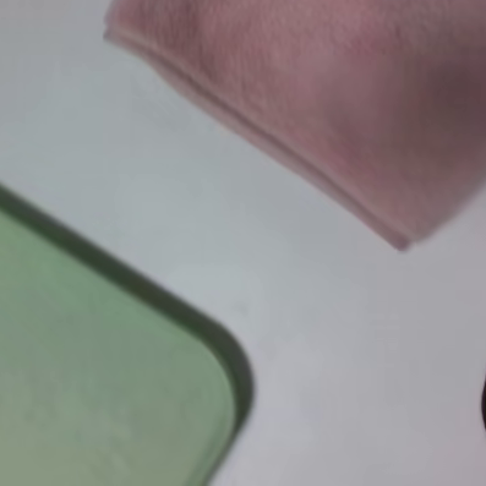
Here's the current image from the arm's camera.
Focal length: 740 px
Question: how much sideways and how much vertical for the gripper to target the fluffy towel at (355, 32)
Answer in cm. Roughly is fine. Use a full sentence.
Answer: For the TCP to aim directly at the fluffy towel, the required in-plane correction is 7 cm to the right and 2 cm up.

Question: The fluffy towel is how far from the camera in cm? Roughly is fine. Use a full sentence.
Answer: As far as I can tell, the fluffy towel is 27 cm from the camera.

